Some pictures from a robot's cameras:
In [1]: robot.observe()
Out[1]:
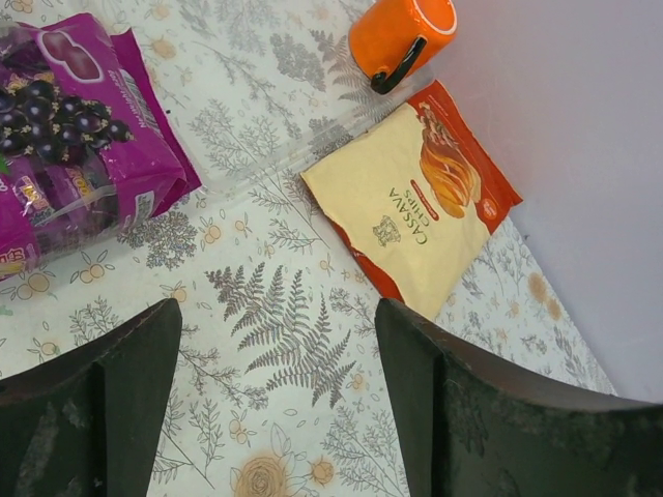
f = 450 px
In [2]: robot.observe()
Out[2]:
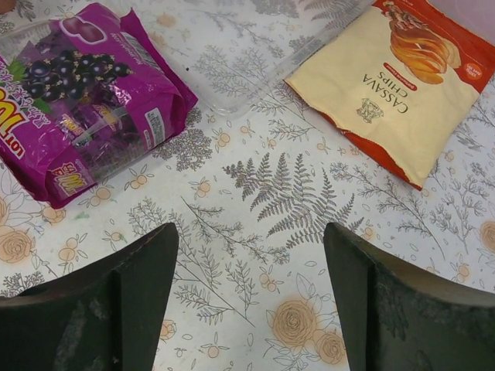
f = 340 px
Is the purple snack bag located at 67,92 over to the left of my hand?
Yes.
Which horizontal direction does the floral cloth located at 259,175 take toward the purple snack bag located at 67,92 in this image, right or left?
Left.
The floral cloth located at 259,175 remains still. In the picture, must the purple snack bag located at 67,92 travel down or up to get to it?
Down.
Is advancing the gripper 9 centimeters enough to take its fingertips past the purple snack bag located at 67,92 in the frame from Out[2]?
No.
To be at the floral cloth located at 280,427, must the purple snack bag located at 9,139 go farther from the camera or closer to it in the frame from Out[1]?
Farther.
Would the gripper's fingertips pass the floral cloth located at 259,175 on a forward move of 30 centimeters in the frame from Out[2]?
Yes.
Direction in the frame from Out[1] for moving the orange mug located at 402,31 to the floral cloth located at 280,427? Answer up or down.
Down.
